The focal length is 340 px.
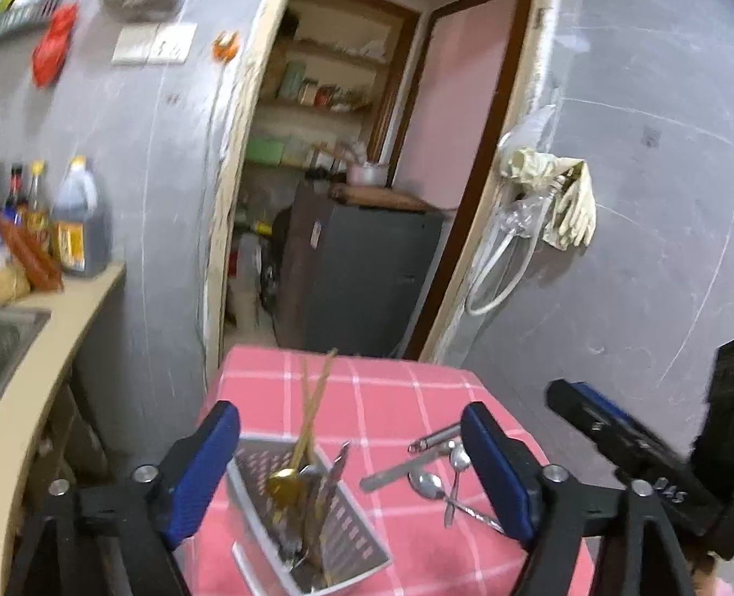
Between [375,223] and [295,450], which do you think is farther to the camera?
[375,223]

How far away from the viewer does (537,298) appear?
867 mm

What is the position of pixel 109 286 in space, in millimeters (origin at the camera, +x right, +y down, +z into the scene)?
(-516, -32, 530)

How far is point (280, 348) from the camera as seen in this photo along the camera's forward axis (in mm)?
1656

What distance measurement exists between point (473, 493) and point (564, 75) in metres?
1.098

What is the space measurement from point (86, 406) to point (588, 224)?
1.506m

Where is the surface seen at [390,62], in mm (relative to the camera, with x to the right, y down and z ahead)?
(157, -1414, 1643)

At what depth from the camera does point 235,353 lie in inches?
19.62

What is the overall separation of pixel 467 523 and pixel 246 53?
87.6 centimetres

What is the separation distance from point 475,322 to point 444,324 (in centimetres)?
10.5

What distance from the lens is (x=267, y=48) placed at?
0.543 meters

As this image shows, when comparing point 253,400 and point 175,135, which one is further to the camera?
point 175,135

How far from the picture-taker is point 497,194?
0.869 metres

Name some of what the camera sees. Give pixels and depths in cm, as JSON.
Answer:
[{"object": "table", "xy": [399, 389], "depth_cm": 50.5}, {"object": "brass-coloured spoon", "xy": [284, 482], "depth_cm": 21.6}]

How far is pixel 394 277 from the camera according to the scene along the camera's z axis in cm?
134.1

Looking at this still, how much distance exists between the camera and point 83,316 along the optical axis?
0.428m

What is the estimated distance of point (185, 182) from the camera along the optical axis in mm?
603

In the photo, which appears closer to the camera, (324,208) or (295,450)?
(295,450)
